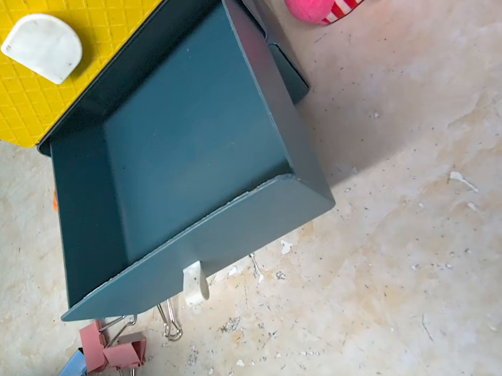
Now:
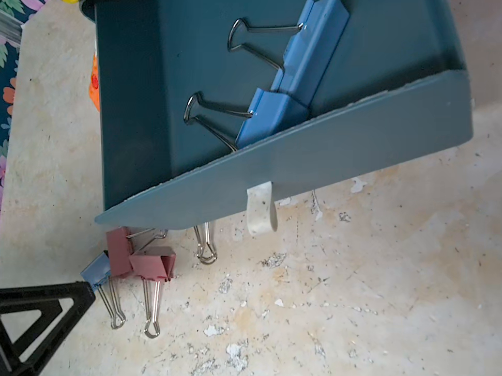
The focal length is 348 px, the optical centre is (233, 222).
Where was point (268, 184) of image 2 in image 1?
[197, 263]
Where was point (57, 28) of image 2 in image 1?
[22, 151]
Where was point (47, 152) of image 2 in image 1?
[19, 263]
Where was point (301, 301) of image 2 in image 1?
[257, 357]
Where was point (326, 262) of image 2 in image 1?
[272, 317]
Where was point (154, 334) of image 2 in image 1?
out of view
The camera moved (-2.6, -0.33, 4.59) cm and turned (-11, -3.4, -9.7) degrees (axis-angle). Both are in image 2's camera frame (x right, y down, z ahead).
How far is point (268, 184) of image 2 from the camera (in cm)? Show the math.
Same point in image 1: (197, 263)
Lens distortion: small
Corrected for the turn = (197, 263) rotated by (11, 3.4, 9.7) degrees = (217, 191)
Disparity in x = 217 - 268 = -51 px
Pixels from centre = 217 - 233 = -16 px
Depth = (focal length * move right - pixels from centre * move ahead) / disparity = (348 * (-2.6) - (-16) * 4.59) / (-51) = (-904.8 - (-73.44)) / (-51) = -831.36 / (-51) = 16.3 cm
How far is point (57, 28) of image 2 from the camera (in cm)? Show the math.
Same point in image 1: (22, 151)
Lens distortion: small, but non-square pixels can throw off triangulation
Estimated depth: about 59.5 cm
